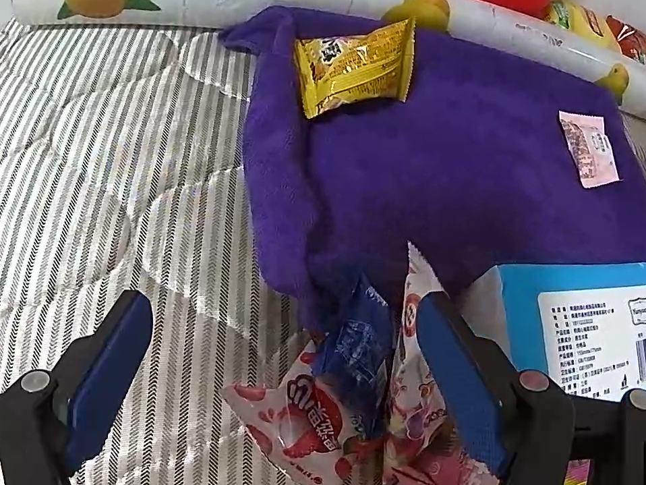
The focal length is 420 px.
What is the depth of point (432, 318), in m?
0.101
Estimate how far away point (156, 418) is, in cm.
16.7
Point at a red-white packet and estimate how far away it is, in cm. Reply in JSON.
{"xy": [305, 421], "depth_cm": 15.9}
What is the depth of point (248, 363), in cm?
19.0
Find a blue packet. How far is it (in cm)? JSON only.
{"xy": [359, 343], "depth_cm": 16.3}
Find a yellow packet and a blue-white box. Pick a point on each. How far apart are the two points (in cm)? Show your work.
Yellow packet: pixel (353, 67), depth ≈ 24.9 cm
Blue-white box: pixel (595, 333), depth ≈ 15.5 cm
Difference in the image plane ≈ 18.7 cm
Depth difference = 24.9 − 15.5 = 9.4 cm
Distance = √(difference in the image plane² + depth difference²) = √(18.7² + 9.4²) = 20.9 cm
